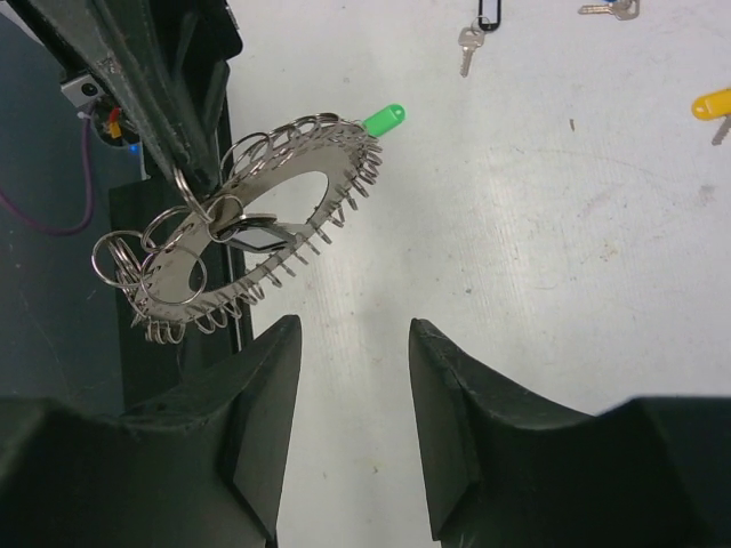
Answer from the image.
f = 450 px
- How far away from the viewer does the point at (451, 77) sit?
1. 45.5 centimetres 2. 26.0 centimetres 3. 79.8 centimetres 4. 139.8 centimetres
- 1
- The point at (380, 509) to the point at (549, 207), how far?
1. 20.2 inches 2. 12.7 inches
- 2
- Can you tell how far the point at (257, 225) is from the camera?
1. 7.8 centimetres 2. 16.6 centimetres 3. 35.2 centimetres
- 2
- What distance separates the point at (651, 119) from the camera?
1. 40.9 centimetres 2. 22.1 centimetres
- 1
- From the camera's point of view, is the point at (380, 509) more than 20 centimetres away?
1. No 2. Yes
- 2
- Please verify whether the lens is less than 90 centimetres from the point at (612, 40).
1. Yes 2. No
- 1
